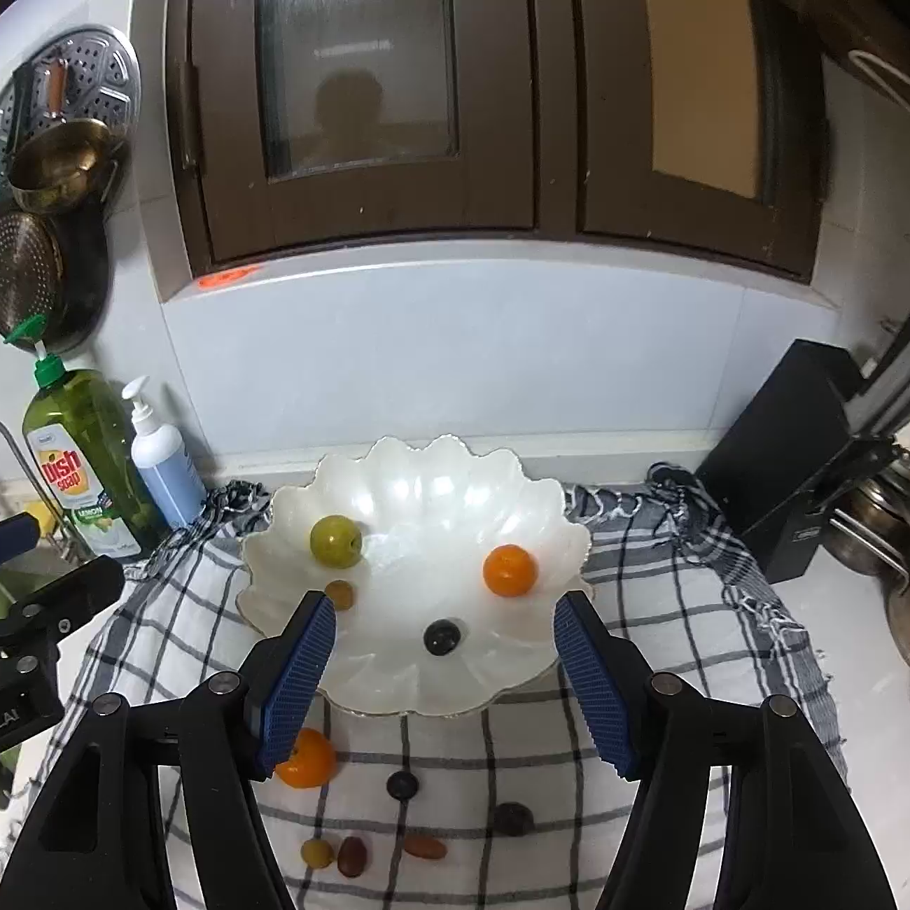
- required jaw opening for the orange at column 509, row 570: 46 mm
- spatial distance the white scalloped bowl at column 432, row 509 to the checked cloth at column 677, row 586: 258 mm
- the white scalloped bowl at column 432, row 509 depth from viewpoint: 435 mm
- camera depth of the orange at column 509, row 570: 349 mm
